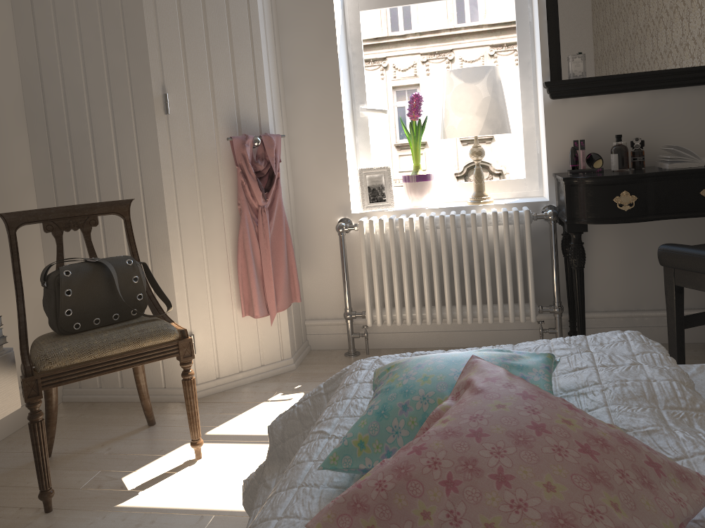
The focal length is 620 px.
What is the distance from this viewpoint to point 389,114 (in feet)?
10.5

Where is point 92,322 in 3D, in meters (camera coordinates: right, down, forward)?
(-0.87, 0.19, 2.09)

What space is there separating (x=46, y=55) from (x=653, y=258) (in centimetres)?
283

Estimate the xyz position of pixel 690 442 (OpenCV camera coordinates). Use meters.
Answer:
(0.49, 0.26, 0.93)

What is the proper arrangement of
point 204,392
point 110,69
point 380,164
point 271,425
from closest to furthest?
1. point 271,425
2. point 110,69
3. point 204,392
4. point 380,164

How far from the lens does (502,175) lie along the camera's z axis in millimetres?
3160

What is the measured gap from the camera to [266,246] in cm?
279

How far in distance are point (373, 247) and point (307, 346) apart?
670mm

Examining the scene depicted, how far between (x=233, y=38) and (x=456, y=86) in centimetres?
105

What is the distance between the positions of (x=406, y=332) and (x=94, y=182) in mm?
1621

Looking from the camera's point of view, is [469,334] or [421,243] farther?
[469,334]

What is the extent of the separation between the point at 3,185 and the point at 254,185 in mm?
1010

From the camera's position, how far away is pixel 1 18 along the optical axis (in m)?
2.49

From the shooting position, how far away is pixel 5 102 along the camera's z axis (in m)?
2.52

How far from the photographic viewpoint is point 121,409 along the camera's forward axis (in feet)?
8.84

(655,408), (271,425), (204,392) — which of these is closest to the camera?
(655,408)

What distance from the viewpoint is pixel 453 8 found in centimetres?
304

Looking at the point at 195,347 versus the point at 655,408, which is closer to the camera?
the point at 655,408

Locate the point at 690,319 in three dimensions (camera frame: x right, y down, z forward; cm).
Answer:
(120, 20, 223)

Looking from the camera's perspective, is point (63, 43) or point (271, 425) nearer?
point (271, 425)

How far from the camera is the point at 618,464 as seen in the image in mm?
728

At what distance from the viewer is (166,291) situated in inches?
104

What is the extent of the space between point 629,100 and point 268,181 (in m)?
1.67
